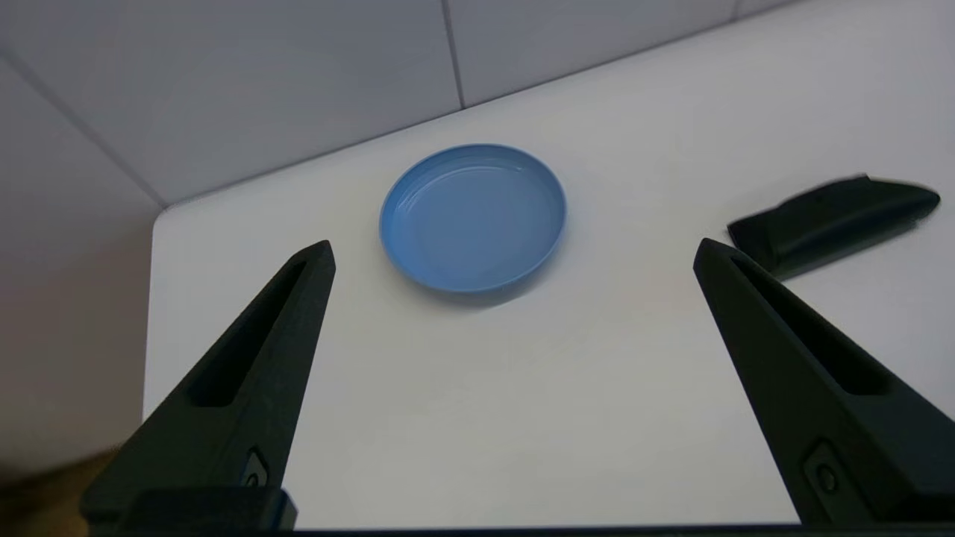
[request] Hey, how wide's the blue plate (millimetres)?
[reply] ~199 mm
